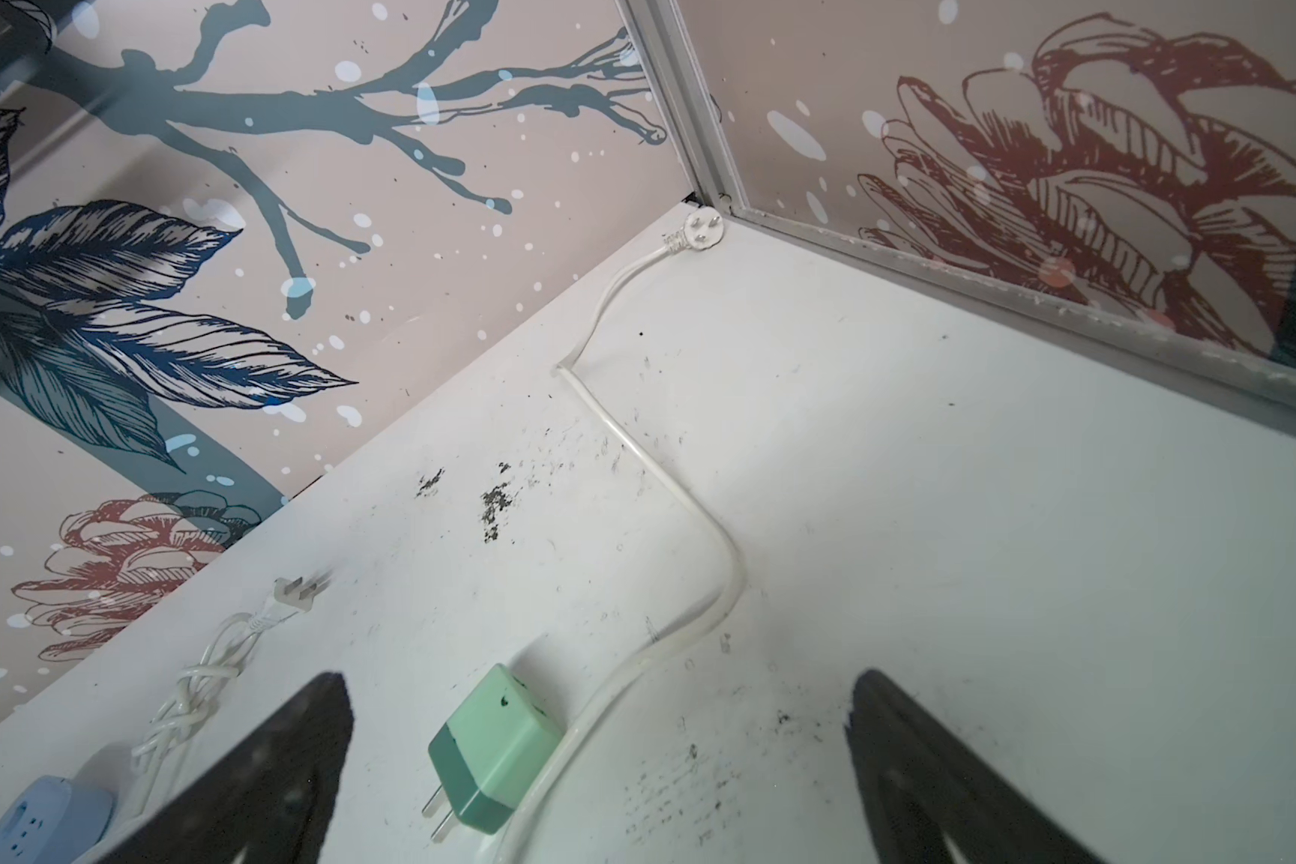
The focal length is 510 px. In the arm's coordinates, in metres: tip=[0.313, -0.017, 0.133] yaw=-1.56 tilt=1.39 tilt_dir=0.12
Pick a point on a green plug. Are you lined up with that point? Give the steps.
Green plug: pixel (495, 747)
Spot straight below the gripper: (785, 854)
Gap right in the image ≈ -0.103 m
Gap up in the image ≈ 0.039 m
Image right, in the arm's axes = (cos(yaw), sin(yaw)) = (cos(-1.56), sin(-1.56)) = (0.011, -1.000)
Image up, in the arm's axes = (-sin(yaw), cos(yaw)) = (1.000, 0.011)
Move = gap right · image right + gap up · image up = -0.103 · (0.011, -1.000) + 0.039 · (1.000, 0.011) = (0.038, 0.103) m
Goal = tip + move = (0.313, -0.017) + (0.038, 0.103) = (0.351, 0.086) m
Distance to move = √(0.038² + 0.103²) = 0.110 m
Lined up (within 0.02 m)? 0.110 ≥ 0.02, so no
